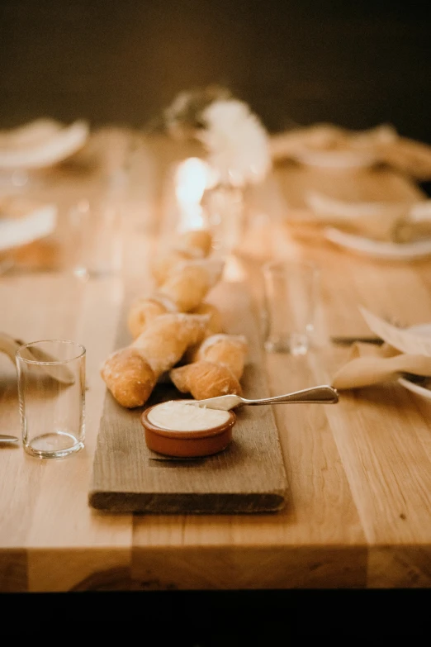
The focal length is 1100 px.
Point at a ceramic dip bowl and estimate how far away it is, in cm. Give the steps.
Location: (187, 429)
Edge pixels: (143, 425), (231, 431)
Size in the image = sqrt((231 - 143)^2 + (431 - 425)^2) = 88 px
Real size ≈ 7.1 cm
Depth = focal length * real size / size in the image = 1100 * 7.1 / 88 = 88.8 cm
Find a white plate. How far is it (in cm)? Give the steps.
Location: (335, 159)
Edge pixels: (292, 155), (376, 160)
Size in the image = sqrt((376 - 292)^2 + (160 - 155)^2) = 84 px
Real size ≈ 16.4 cm
Depth = focal length * real size / size in the image = 1100 * 16.4 / 84 = 214.8 cm
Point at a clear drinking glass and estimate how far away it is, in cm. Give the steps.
Location: (52, 397)
Edge pixels: (50, 340), (53, 458)
Size in the image = sqrt((53 - 50)^2 + (458 - 340)^2) = 118 px
Real size ≈ 9.8 cm
Depth = focal length * real size / size in the image = 1100 * 9.8 / 118 = 91.4 cm
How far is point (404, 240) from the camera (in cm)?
150.5
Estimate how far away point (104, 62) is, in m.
2.781
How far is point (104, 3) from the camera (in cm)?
271.3
